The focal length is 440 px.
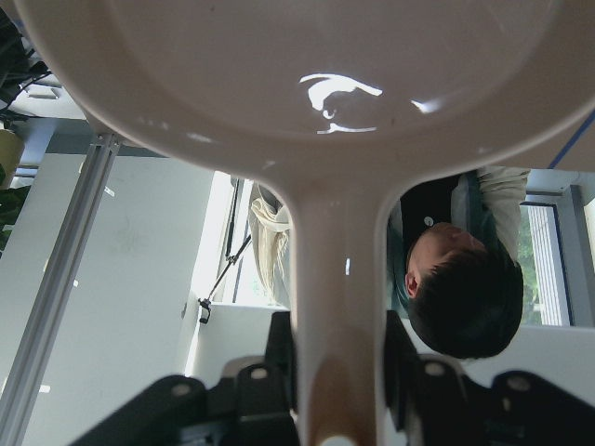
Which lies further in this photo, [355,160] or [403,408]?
[355,160]

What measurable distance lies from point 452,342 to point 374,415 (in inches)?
26.71

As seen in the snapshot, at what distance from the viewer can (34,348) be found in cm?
60.2

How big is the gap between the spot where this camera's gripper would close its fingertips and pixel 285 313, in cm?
2.3

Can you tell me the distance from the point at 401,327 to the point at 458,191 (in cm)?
99.8

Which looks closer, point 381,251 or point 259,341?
point 381,251

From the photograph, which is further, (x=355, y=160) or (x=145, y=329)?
(x=145, y=329)

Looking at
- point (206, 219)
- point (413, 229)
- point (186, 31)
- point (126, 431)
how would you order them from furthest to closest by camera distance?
point (206, 219)
point (413, 229)
point (186, 31)
point (126, 431)

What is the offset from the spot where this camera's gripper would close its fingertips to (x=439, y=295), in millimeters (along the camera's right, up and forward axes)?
(223, -89, 598)

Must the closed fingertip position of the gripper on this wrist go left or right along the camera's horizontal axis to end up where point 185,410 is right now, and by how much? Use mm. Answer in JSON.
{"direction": "left", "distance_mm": 38}

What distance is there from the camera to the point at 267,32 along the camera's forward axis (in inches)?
7.13

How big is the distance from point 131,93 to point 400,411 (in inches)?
5.60

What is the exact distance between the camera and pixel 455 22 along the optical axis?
179 mm

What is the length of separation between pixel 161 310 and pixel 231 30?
5.833 feet

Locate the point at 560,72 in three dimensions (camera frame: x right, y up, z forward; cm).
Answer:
(9.5, 5.6, 16.0)

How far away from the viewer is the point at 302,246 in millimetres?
142

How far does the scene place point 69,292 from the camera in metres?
0.65

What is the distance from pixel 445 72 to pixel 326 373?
133 mm

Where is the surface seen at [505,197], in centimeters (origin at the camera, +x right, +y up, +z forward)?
(47.8, 5.8, 103.7)

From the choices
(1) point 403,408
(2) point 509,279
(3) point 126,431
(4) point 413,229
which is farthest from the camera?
(4) point 413,229

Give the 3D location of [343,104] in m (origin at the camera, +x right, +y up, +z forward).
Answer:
(0.017, 0.051, 0.190)

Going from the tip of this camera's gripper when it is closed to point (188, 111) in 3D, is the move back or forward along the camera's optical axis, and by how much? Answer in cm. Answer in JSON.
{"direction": "forward", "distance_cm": 2.1}

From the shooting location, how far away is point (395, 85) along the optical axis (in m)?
0.19

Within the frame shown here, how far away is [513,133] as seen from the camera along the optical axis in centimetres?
15.4

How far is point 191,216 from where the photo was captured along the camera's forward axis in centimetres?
192.8

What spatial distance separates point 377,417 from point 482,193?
101.9 cm

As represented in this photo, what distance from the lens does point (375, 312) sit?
0.14 m
